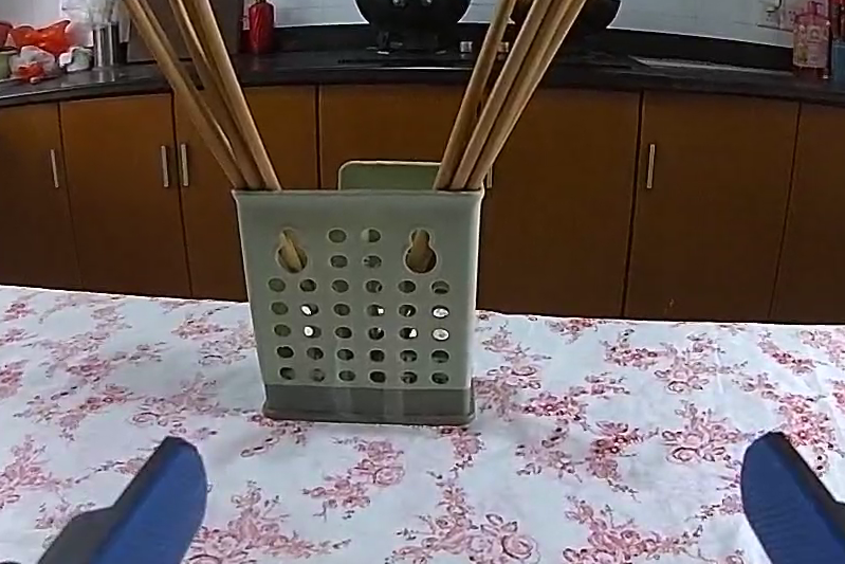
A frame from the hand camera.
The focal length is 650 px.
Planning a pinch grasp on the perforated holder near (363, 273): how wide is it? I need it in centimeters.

I'd estimate 12.1 centimeters.

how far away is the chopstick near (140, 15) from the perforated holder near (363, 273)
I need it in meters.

It comes to 0.170 meters.

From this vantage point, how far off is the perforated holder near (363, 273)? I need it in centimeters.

Close to 33.0 centimeters.

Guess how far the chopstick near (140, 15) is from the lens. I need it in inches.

The depth is 10.0 inches.

